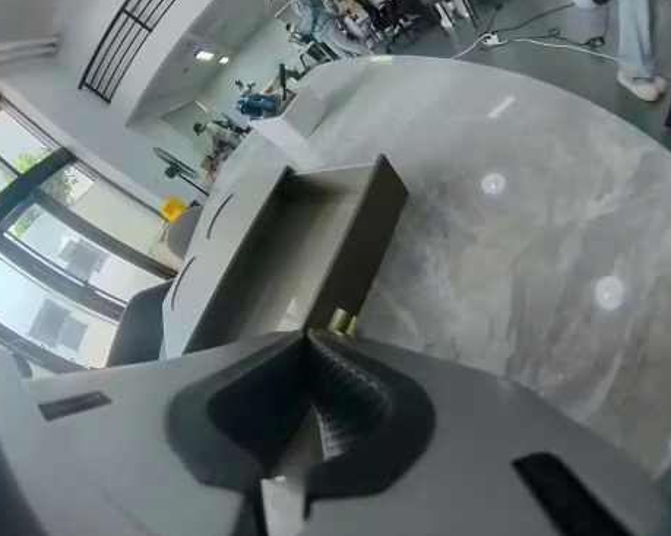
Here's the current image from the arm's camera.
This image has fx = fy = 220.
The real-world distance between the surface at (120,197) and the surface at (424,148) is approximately 3.97 m.
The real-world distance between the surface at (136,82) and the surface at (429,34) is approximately 4.58 m.
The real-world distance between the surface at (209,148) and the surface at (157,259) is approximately 3.78 m.
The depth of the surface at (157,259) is 2.35 m.
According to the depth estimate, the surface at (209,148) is 4.47 m from the camera.
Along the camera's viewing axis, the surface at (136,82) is 1.88 m out.
